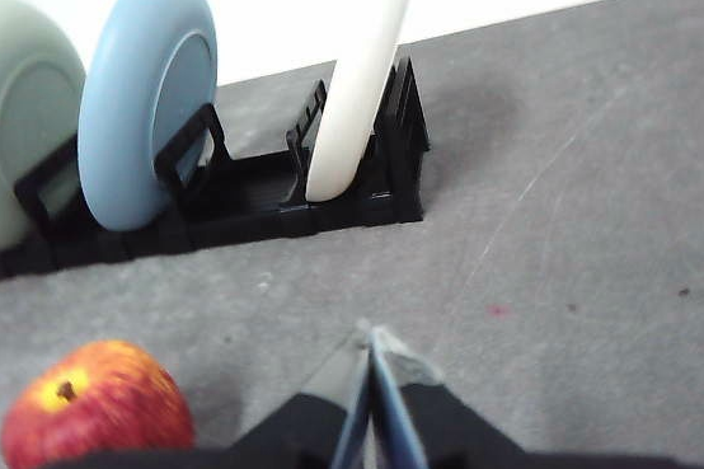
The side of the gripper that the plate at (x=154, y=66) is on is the left.
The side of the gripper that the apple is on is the left.
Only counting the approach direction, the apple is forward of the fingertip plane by 7.9 cm.
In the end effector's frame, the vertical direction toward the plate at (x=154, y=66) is up.
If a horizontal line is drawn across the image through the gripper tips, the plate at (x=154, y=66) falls above it.
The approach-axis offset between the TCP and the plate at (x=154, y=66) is 26.0 cm.
